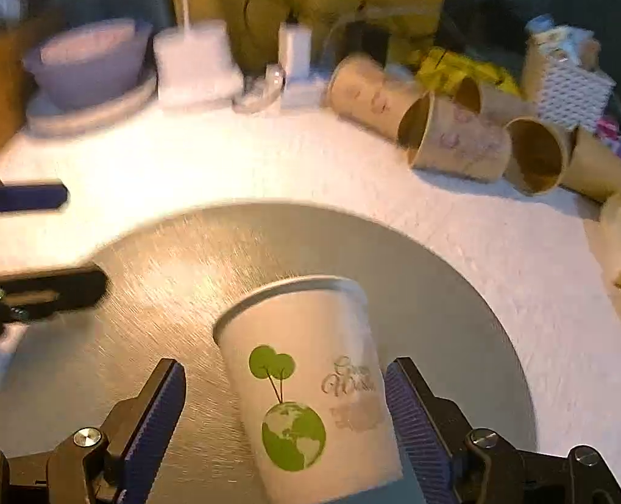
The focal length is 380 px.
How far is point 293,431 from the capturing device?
11.6cm

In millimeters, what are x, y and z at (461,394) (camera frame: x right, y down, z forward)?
(85, 78, 185)

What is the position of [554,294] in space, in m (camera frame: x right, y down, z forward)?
(0.185, 0.030, 0.238)

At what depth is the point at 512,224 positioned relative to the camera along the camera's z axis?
288mm

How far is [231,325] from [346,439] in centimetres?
6.0

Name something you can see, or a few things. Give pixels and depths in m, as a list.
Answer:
- round grey mat [181,256]: 0.242 m
- white paper cup [312,390]: 0.119 m

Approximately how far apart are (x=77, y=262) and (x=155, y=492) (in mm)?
172

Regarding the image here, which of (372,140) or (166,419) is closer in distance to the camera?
(166,419)

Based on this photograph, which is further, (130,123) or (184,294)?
(130,123)

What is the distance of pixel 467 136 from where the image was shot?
0.284m

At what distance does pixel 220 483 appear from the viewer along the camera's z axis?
0.486 ft

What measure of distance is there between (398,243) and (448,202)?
77mm

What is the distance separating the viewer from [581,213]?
1.003 feet

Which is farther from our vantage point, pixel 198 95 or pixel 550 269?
pixel 198 95

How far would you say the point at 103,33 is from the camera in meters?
0.380

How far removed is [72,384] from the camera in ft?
0.567

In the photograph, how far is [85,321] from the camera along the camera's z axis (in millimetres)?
201

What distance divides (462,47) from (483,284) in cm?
33.9
